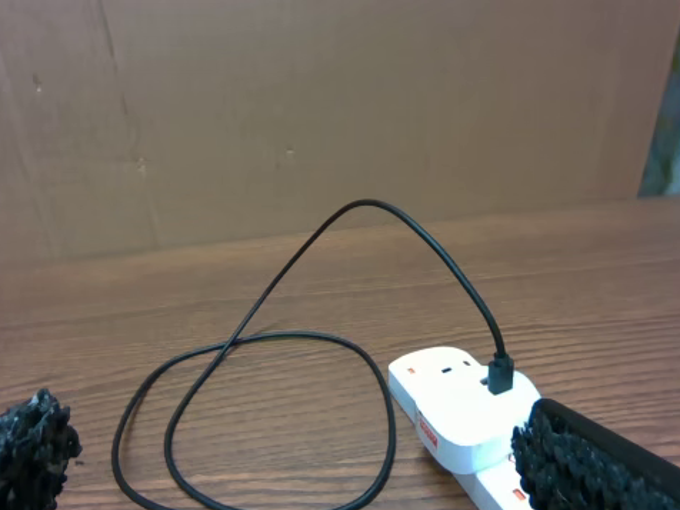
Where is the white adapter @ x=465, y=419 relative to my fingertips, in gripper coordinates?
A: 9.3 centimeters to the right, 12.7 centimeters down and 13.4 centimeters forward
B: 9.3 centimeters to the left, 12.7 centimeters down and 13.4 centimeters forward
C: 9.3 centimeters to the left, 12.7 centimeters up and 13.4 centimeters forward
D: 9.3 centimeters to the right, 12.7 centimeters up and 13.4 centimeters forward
A: 9.3 centimeters to the right, 12.7 centimeters down and 13.4 centimeters forward
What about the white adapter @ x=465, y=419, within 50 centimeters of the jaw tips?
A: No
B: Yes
B: Yes
